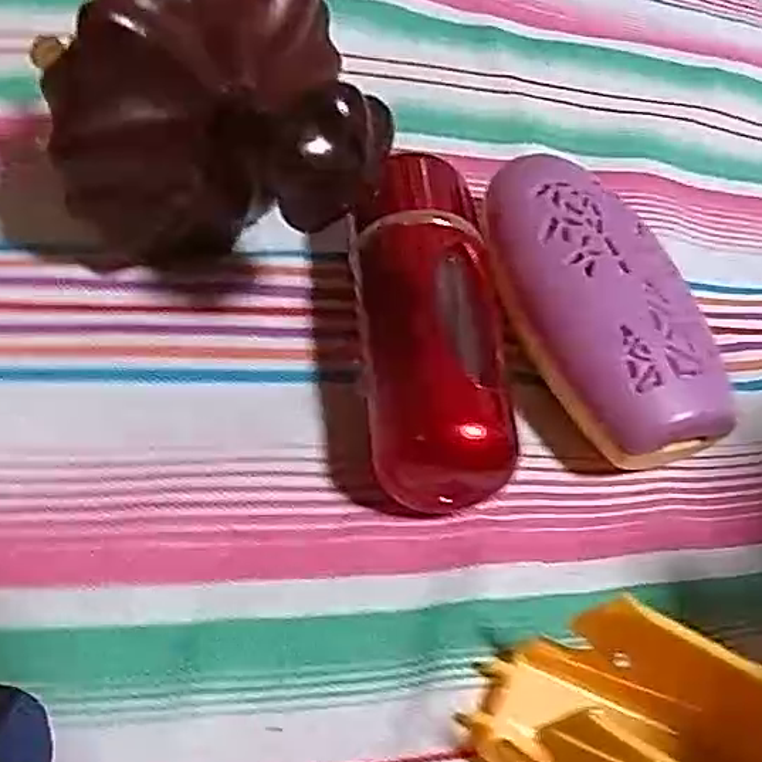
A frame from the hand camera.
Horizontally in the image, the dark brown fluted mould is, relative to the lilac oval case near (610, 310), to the left.
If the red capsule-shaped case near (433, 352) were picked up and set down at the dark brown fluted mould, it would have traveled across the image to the left.
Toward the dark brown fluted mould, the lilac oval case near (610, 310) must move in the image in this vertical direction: up.
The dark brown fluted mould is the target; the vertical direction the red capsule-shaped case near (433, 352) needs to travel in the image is up.
